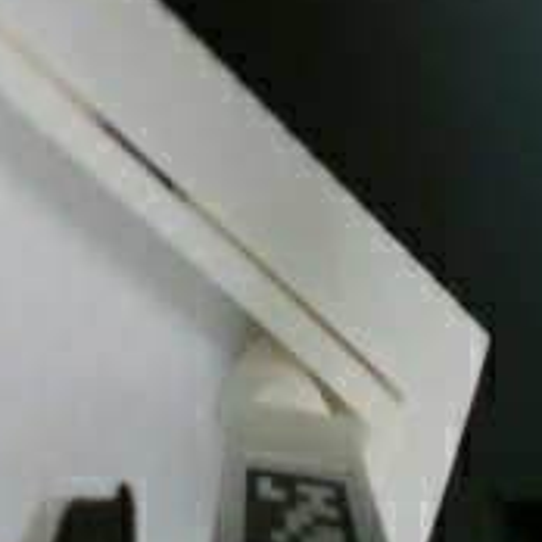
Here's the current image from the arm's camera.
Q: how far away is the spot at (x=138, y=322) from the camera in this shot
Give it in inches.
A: 5.9in
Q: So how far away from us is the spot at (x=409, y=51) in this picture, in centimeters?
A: 15.7cm
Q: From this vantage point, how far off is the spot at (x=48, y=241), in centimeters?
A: 14.1cm
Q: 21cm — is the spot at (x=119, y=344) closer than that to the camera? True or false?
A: true
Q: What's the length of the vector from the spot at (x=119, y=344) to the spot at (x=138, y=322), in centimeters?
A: 0.7cm
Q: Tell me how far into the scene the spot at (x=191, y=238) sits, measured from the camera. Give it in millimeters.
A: 123mm
